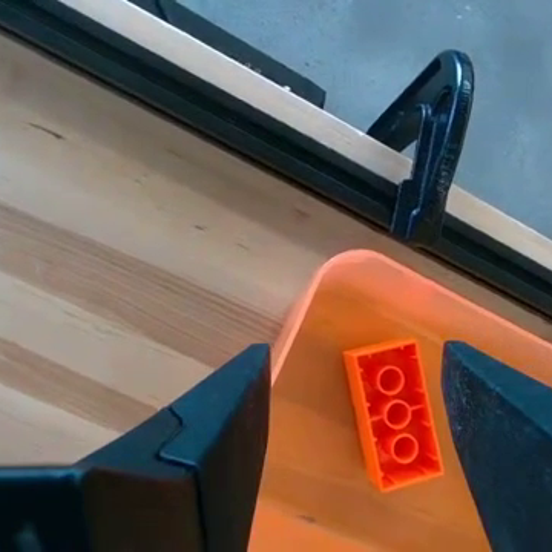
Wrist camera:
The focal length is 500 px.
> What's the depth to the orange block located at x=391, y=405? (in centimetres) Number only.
23.7
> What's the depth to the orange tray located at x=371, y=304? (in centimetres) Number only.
25.3
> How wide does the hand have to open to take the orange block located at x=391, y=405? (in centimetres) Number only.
3.5
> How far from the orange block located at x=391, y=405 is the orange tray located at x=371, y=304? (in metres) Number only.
0.050
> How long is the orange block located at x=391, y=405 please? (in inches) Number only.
2.6
